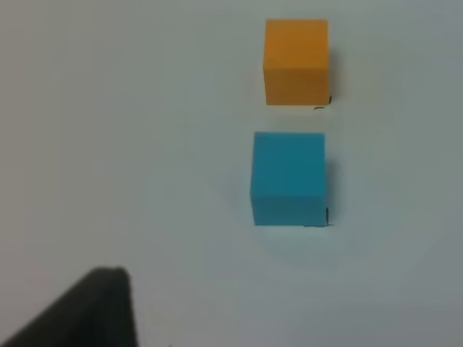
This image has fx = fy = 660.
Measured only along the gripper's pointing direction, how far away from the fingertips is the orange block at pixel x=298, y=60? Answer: 29.7 centimetres
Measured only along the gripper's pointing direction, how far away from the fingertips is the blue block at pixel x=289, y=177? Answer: 22.9 centimetres
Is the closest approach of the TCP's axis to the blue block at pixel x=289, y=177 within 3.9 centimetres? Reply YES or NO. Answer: NO
